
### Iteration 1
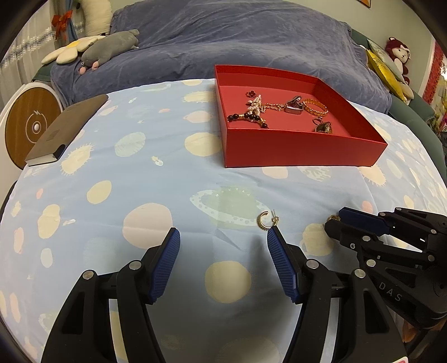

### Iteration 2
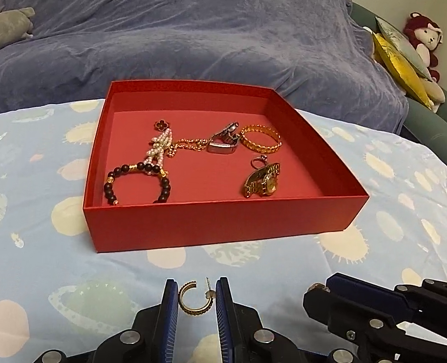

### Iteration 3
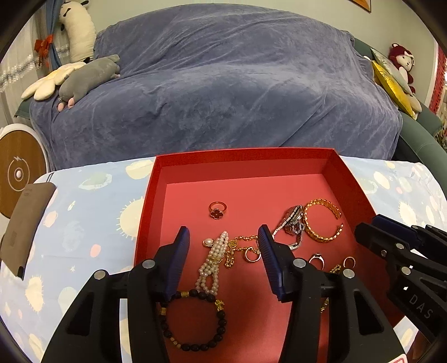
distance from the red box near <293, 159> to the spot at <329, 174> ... 6.5 cm.
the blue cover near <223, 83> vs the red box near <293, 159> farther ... The blue cover.
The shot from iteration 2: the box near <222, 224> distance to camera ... 18.9 cm.
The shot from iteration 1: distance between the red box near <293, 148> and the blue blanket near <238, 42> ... 100.0 cm.
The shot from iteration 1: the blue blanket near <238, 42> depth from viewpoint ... 74.8 cm.
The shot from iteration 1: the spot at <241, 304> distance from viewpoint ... 10.5 cm.
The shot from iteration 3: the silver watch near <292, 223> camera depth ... 17.2 cm.
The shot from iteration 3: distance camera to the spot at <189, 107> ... 59.2 cm.
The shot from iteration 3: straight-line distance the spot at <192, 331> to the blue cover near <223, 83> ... 69.1 cm.
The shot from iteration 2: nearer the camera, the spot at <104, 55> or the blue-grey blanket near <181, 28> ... The spot at <104, 55>.
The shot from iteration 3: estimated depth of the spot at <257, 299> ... 13.6 cm.
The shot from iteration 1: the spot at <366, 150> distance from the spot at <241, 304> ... 23.3 cm.
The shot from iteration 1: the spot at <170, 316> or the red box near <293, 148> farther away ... The red box near <293, 148>.
